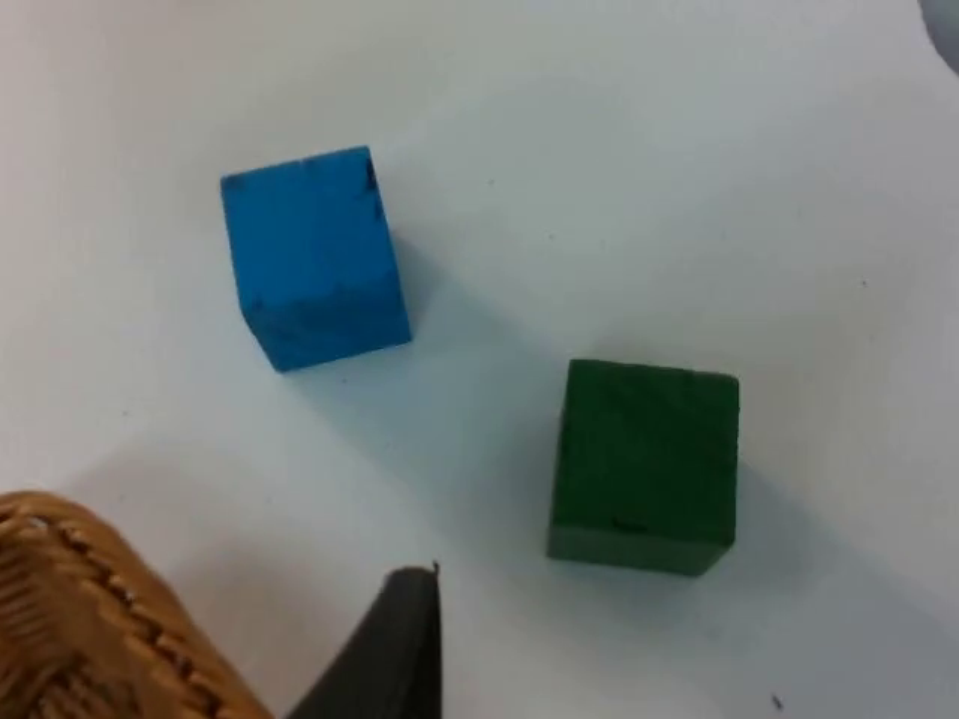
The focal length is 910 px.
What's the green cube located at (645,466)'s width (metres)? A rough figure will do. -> 0.05
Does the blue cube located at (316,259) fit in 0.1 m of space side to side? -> yep
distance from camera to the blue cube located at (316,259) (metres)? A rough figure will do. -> 0.27
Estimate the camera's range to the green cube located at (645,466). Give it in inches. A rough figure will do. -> 10
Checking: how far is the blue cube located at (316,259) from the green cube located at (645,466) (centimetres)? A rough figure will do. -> 11
